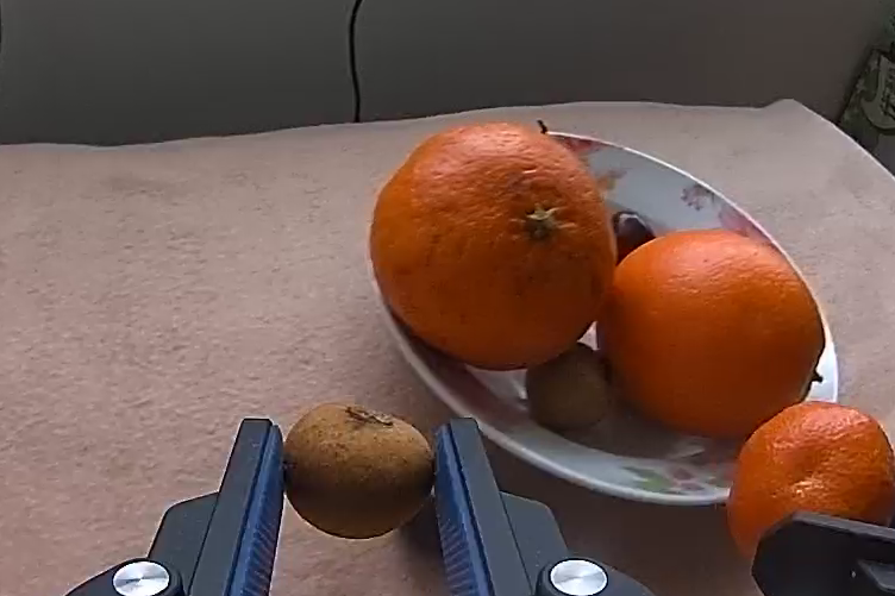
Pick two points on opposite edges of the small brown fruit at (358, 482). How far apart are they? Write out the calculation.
Physical span ≈ 2.4 cm
Edge pixels: (358, 406), (358, 539)
Apparent span = 539 - 406 = 133 px
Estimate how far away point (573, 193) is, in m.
0.196
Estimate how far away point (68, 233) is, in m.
0.261
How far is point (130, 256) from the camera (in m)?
0.259
